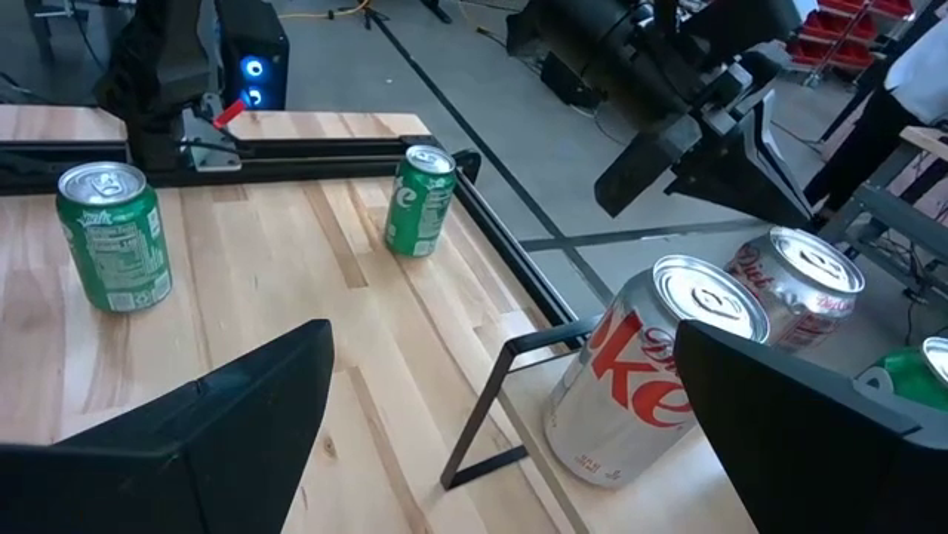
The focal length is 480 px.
hand-cam up/down offset from the gripper axis to the white canned beverage at [616, 410] (meters; use signs: + is up)	-0.087
forward gap from fingertips along the gripper's axis to the white canned beverage at [616, 410] (meters)	0.089
the white canned beverage at [616, 410] side relative to gripper (left/right)	right
lateral correction for the green can at [107, 200]	left
the green can at [107, 200] approach depth from fingertips (meters)	0.245
